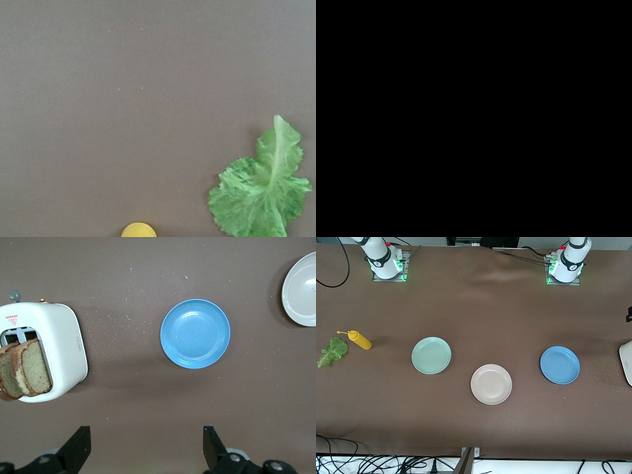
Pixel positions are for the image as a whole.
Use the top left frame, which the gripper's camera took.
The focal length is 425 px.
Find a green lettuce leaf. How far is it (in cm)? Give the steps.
Position in the image: (261, 190)
Edge pixels: (227, 234), (302, 156)
Size in pixels = √((302 - 227)² + (234 - 156)²) = 108 px
Actual size ≈ 13.6 cm
Depth = focal length × actual size / size in pixels = 425 × 13.6 / 108 = 53.5 cm
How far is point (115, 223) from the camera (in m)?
0.558
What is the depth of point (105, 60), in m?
0.531
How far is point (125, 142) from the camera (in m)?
0.543
